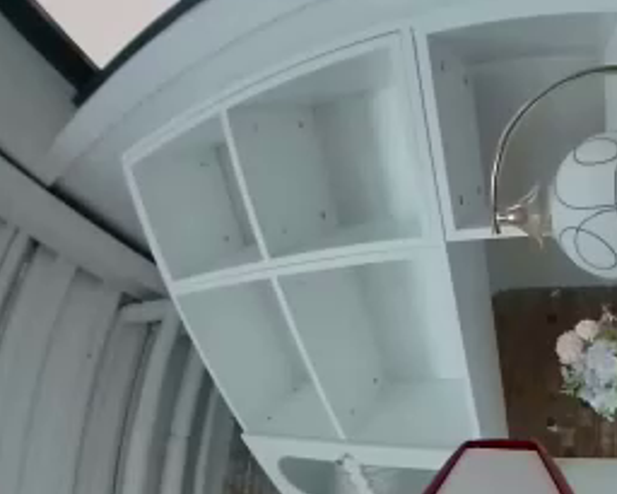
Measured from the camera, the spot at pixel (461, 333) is 22 inches away.
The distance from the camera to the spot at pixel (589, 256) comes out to 11 inches.
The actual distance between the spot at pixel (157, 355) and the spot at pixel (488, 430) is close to 54 inches.
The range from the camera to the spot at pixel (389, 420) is 32 inches.
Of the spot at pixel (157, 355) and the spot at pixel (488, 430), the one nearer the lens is the spot at pixel (488, 430).
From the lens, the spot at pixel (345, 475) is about 35 inches away.
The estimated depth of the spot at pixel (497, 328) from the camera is 47 inches.
